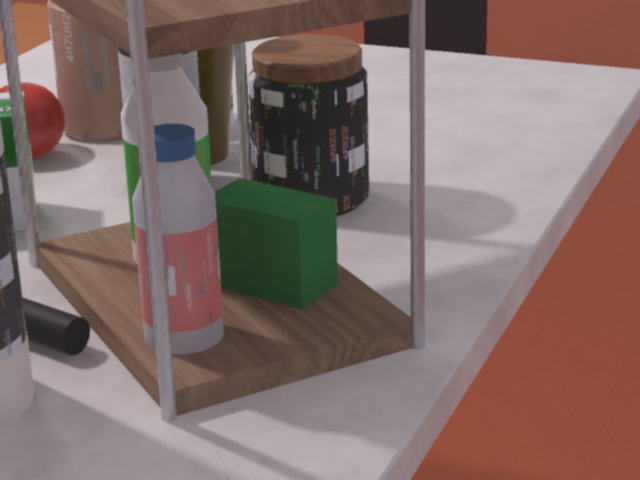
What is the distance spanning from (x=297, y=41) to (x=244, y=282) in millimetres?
241

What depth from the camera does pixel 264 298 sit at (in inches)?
36.98

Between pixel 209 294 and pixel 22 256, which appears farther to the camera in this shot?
pixel 22 256

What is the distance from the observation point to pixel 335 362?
885mm

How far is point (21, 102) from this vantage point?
0.988m

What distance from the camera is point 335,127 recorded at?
1.068 meters

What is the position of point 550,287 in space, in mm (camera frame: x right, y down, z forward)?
(426, 88, 2690)

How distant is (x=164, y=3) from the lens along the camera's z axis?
0.792 m

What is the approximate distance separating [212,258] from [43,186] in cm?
35.5

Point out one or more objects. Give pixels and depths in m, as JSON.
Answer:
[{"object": "jar", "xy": [311, 117], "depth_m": 1.060}]

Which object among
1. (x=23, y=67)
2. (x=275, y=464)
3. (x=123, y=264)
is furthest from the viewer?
(x=23, y=67)

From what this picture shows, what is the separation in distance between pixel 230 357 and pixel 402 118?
1.589 feet

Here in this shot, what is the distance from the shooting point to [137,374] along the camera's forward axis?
2.881ft

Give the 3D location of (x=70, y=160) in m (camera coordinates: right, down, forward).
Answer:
(-0.211, -0.067, 1.230)

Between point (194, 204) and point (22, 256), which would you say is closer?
point (194, 204)

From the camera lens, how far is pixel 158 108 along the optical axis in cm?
94.2

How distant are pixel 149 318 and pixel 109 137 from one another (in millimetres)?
417

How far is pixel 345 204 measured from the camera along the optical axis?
109.7 centimetres
